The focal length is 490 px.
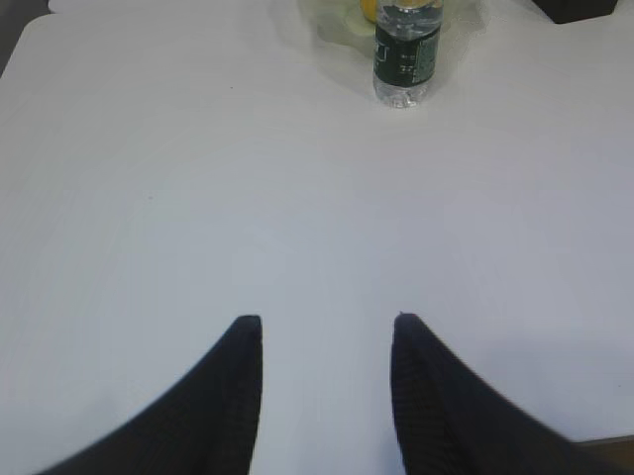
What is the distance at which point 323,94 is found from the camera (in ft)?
1.694

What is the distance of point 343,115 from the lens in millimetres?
494

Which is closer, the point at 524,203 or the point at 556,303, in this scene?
the point at 556,303

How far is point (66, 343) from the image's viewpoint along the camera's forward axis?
1.188ft

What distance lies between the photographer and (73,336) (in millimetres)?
365

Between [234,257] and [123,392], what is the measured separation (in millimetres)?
125

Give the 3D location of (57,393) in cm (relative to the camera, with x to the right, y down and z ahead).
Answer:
(-18.0, 11.9, 34.0)

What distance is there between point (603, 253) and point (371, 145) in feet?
0.701

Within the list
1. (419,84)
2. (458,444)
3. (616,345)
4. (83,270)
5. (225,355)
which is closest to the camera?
(458,444)

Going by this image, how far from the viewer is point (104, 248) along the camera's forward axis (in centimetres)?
41.2

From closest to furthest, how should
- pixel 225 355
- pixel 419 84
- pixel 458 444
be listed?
pixel 458 444, pixel 225 355, pixel 419 84

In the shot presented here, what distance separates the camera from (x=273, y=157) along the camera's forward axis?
464 mm

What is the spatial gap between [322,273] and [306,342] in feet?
0.190

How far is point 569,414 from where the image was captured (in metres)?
0.314

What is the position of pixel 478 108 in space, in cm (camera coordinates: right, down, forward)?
(16.1, -11.3, 49.0)

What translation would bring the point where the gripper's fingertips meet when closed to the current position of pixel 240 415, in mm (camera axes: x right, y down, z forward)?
(-17, 6, -26)

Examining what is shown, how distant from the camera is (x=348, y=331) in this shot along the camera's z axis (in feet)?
1.164

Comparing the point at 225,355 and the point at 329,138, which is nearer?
the point at 225,355

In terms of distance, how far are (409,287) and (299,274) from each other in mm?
86

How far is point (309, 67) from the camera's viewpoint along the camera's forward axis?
1.786ft

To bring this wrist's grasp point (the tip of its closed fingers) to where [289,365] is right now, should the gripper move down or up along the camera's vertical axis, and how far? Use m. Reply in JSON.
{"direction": "down", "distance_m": 0.070}

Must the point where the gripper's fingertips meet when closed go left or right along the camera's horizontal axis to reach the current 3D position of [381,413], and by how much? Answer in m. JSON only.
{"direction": "right", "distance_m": 0.040}

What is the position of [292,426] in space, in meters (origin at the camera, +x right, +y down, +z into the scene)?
(-0.016, 0.133, 0.318)

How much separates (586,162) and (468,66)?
16.6 centimetres

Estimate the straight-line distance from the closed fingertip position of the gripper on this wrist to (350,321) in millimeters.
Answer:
244

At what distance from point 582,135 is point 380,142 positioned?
0.616 feet

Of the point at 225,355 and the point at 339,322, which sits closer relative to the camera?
the point at 225,355
